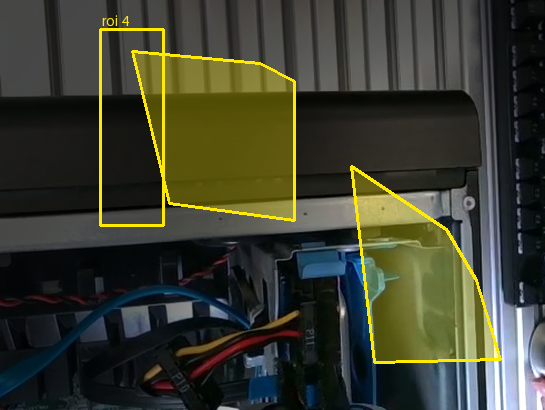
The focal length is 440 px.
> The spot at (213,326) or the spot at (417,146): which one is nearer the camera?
The spot at (417,146) is closer.
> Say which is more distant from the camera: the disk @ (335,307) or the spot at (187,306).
My answer is the spot at (187,306).
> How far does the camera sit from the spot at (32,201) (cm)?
Estimated at 13.1 cm.
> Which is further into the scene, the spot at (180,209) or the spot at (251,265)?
That's the spot at (251,265).
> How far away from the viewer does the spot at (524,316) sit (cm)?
Close to 35.7 cm.
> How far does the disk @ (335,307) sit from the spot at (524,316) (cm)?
Close to 27.0 cm.
